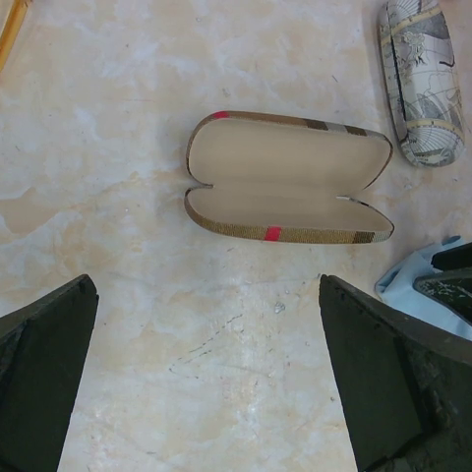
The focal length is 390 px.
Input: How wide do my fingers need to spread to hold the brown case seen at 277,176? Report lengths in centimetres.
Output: Approximately 8.4 cm.
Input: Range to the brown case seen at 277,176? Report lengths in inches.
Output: That's 12.3 in.
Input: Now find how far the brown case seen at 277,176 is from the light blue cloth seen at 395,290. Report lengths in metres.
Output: 0.137 m or so.
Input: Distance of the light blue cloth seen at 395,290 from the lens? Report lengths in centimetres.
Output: It's 31.9 cm away.
